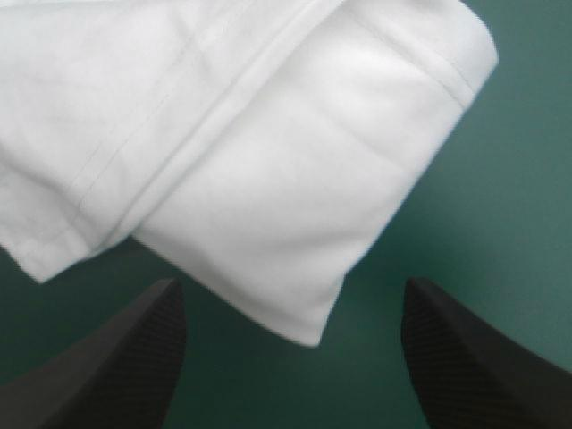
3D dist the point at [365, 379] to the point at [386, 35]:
5.5 inches
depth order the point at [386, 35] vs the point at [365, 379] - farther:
The point at [365, 379]
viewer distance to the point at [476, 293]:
7.1 inches
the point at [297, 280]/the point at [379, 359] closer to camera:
The point at [297, 280]
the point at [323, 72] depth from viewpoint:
6.1 inches
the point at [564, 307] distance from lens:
6.9 inches
